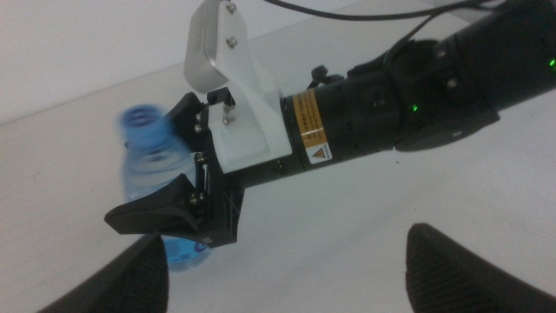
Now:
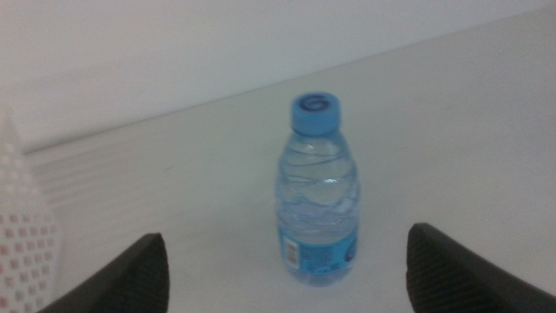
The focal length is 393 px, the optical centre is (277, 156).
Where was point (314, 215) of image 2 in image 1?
hidden
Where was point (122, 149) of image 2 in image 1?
out of view
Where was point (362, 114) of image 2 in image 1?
hidden
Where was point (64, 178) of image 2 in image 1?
out of view
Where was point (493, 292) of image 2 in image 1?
on the gripper
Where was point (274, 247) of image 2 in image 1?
hidden
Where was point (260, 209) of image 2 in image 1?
hidden
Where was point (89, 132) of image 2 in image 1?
out of view
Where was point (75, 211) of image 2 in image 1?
out of view
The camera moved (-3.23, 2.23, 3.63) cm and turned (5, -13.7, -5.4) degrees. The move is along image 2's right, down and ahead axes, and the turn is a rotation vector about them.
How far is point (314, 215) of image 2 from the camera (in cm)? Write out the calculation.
Match in image 1: hidden, so can't triangulate
Depth ≈ 27.1 cm
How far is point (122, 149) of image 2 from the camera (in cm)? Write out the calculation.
Match in image 1: out of view, so can't triangulate
Depth ≈ 54.6 cm
